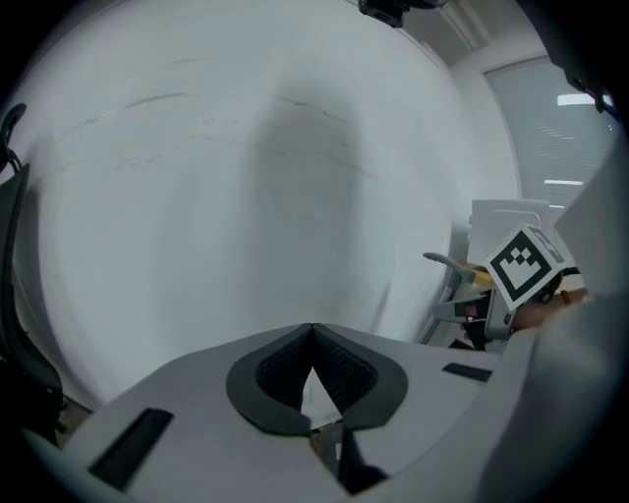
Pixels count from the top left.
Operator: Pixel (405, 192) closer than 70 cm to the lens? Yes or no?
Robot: Yes
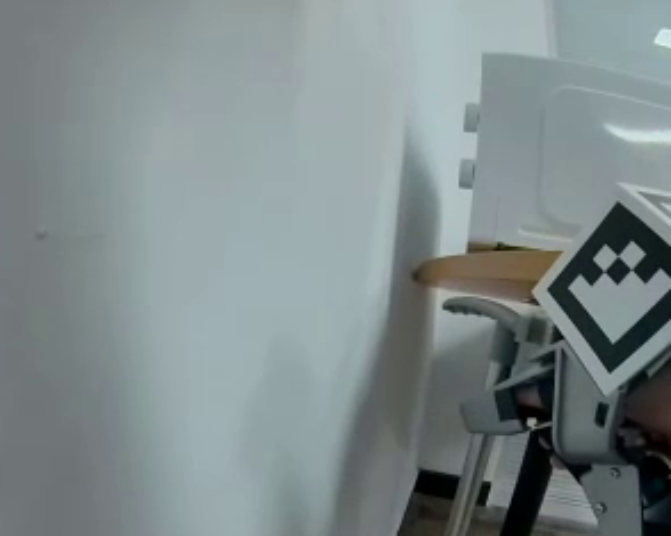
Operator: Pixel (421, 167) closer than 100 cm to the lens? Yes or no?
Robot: Yes
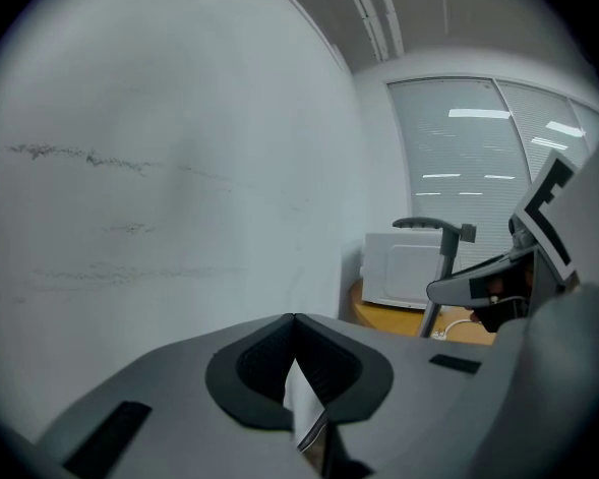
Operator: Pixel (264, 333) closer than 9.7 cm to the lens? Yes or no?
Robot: Yes
